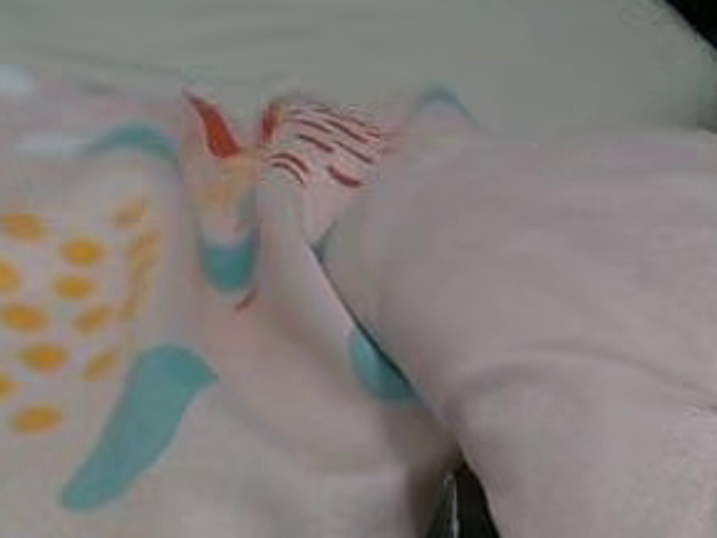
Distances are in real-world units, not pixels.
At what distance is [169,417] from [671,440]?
6.8cm

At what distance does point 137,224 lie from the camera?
6.47 inches

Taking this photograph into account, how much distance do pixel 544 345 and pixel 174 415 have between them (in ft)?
0.173

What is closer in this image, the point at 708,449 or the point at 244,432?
the point at 708,449

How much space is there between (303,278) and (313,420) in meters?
0.024

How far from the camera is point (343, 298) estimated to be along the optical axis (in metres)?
0.129

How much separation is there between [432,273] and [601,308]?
0.024m

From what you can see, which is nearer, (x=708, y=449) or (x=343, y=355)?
(x=708, y=449)

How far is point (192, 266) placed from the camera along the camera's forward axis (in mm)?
155

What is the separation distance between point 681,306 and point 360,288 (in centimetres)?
4.1

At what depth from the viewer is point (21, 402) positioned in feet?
0.426

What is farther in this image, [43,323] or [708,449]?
[43,323]

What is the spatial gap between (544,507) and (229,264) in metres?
0.087

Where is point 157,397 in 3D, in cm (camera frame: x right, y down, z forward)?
(-2.5, 1.6, 12.9)

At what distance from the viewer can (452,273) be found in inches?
4.42

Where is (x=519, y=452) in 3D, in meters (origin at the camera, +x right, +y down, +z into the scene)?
(0.013, 0.015, 0.081)

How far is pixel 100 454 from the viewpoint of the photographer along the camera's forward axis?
0.122 m

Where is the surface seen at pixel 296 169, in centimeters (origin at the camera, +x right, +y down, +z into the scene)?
(-1.0, -1.6, 16.4)

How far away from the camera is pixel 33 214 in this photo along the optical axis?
163mm

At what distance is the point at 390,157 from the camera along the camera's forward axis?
6.18 inches

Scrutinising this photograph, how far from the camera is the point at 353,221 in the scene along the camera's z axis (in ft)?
0.454
